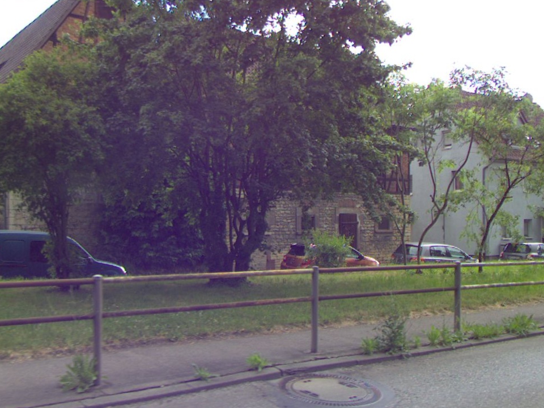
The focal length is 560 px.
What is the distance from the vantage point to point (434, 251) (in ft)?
73.4

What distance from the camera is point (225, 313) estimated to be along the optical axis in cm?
758

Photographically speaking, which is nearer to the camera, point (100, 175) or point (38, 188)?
point (38, 188)

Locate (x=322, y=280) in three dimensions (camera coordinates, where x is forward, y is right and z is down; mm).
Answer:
(11803, 1016, 1530)

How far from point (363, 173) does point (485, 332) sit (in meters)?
3.40

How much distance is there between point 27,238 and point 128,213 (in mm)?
6244

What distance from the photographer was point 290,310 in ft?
26.6

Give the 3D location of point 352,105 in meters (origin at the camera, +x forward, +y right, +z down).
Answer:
(14.37, 1.94, -2.35)

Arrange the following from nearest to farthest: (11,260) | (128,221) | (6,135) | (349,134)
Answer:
1. (6,135)
2. (349,134)
3. (11,260)
4. (128,221)

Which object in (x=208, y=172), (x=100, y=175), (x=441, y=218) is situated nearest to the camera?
(x=100, y=175)

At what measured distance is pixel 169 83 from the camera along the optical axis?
28.9ft

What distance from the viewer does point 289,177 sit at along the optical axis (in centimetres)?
1310

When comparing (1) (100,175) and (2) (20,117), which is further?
(1) (100,175)

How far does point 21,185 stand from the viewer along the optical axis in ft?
27.6

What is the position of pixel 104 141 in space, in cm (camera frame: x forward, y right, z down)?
(970, -300, -107)

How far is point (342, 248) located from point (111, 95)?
871cm

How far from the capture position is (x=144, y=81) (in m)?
9.01

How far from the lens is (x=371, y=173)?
32.9 feet

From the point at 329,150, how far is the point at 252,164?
8.16 feet

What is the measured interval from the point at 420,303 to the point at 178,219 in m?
12.8

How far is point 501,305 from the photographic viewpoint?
10.2 meters

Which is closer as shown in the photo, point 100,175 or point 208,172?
point 100,175

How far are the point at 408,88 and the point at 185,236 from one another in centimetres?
1057
